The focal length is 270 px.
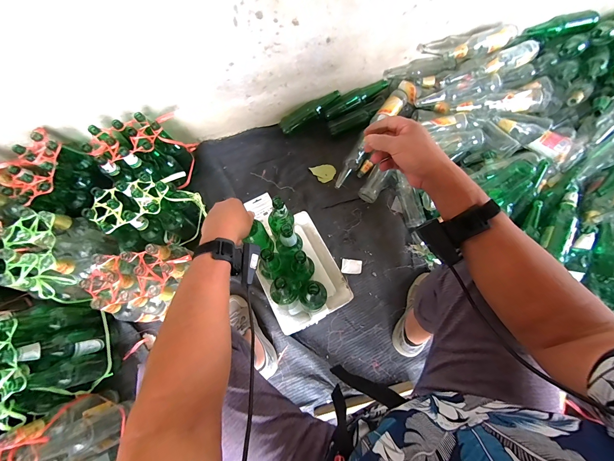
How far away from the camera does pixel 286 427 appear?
392 millimetres

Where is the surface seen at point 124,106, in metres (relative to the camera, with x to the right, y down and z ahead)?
(-0.603, -0.411, 0.883)

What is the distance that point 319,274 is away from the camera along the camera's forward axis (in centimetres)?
81.5

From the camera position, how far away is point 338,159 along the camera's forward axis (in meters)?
1.066

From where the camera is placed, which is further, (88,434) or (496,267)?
(88,434)

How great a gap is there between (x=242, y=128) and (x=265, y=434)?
3.384ft

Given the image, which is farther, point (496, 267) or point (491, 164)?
point (491, 164)

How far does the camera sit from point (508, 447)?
21.6cm

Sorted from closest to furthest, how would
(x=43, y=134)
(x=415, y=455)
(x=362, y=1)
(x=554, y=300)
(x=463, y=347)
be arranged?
1. (x=415, y=455)
2. (x=554, y=300)
3. (x=463, y=347)
4. (x=362, y=1)
5. (x=43, y=134)

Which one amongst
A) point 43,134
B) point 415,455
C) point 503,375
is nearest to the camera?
point 415,455

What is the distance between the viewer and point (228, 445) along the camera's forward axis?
1.110 ft

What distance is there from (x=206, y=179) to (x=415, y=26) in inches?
35.82

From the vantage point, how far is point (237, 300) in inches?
34.51

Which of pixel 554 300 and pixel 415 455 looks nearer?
pixel 415 455

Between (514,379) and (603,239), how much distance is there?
0.818 m

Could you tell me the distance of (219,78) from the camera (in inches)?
34.31

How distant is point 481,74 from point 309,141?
62.9 cm

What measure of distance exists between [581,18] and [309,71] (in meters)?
1.134

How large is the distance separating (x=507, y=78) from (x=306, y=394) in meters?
1.382

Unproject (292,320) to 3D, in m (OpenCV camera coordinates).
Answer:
(-0.042, 0.256, 0.761)

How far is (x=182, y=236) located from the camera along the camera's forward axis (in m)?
0.878

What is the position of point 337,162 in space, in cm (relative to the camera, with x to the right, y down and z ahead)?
(12.1, -27.4, 106.8)

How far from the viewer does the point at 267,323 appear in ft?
2.826
